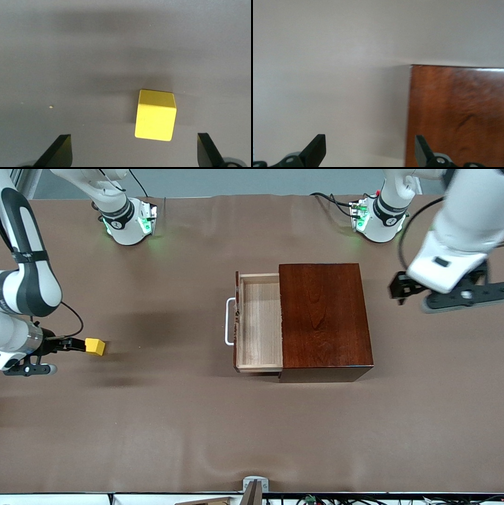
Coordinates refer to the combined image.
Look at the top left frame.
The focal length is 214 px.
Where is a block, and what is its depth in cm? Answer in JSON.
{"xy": [156, 115], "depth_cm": 27.1}
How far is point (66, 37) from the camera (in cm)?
29.8
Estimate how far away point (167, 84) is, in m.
0.312
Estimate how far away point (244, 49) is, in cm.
29.2
